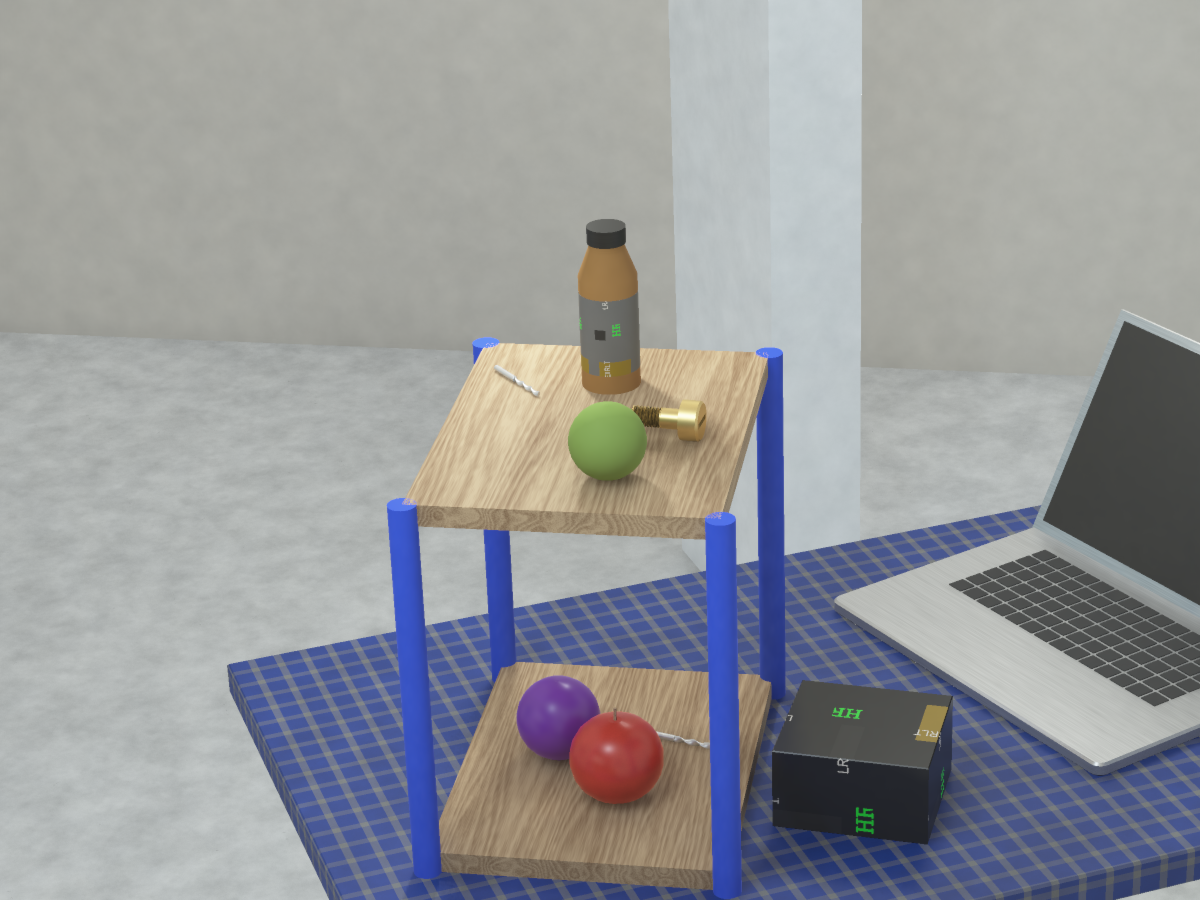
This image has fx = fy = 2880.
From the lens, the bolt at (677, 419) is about 211 centimetres away.
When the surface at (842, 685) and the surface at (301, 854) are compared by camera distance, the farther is the surface at (301, 854).
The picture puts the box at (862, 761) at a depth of 217 centimetres.
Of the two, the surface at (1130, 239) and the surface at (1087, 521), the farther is the surface at (1130, 239).
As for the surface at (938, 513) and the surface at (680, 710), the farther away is the surface at (938, 513).
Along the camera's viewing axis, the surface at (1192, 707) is 234 centimetres out.
